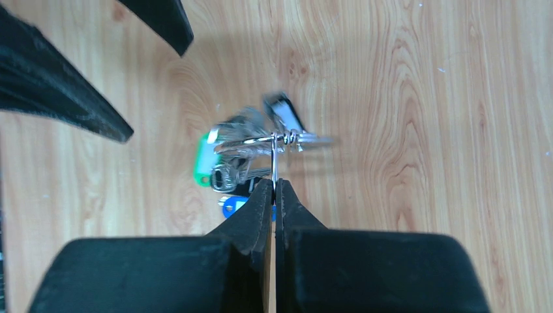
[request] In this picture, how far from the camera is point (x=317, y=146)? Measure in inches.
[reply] 10.0 inches, roughly.
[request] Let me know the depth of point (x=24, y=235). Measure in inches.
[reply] Roughly 9.7 inches.
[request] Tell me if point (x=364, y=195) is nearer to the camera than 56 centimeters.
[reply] Yes
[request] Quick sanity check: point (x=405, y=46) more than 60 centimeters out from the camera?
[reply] No
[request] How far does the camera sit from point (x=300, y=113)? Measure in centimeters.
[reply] 25.5 centimeters, roughly.
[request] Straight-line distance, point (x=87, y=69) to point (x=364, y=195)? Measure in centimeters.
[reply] Roughly 27.7 centimeters in a straight line.
